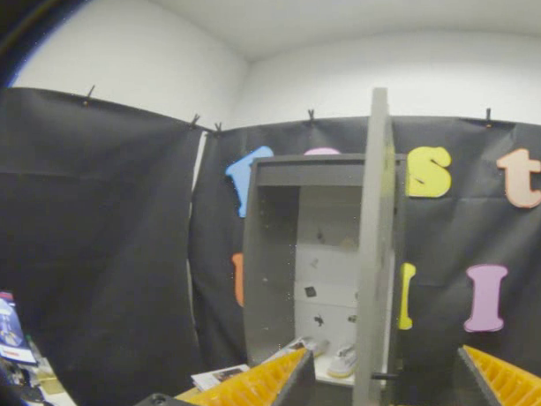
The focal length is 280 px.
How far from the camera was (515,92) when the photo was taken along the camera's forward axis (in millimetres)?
987

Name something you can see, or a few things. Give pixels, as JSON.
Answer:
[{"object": "edge-on tall grey cabinet door", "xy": [371, 290]}]

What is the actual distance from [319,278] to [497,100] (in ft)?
4.424

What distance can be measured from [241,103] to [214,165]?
84.7 centimetres

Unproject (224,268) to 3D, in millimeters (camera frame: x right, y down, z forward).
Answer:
(-231, 337, 1307)

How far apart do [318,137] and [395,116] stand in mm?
352

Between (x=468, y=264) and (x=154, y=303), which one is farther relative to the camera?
(x=154, y=303)

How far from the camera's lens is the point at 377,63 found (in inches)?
59.07

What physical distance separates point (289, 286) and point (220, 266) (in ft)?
1.667

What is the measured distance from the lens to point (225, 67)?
1973 millimetres

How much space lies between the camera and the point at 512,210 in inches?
29.68

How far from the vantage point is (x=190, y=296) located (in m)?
1.350

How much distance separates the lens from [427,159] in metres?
0.971

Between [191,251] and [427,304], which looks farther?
[191,251]

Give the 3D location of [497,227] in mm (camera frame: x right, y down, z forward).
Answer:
(802, 80, 780)

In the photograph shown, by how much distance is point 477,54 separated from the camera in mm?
1152

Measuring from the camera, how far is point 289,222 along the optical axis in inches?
37.05
